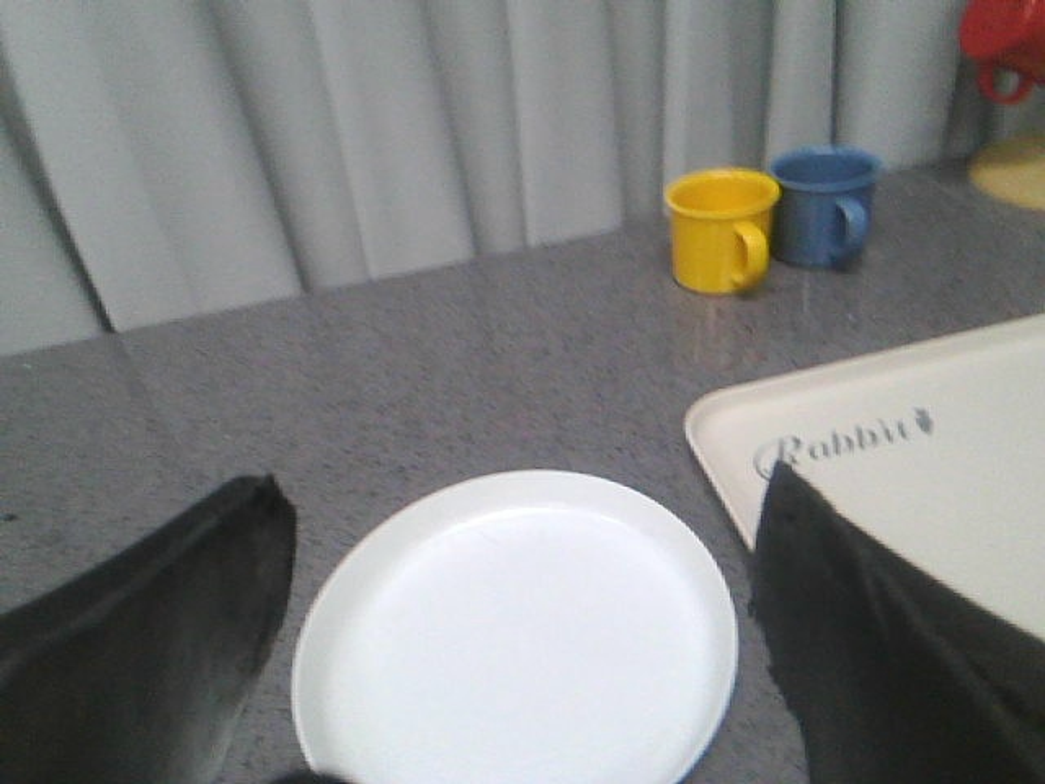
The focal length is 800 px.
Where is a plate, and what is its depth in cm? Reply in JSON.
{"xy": [531, 628], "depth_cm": 37.2}
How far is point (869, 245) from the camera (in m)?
0.610
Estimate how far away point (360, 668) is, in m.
0.364
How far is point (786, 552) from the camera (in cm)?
10.1
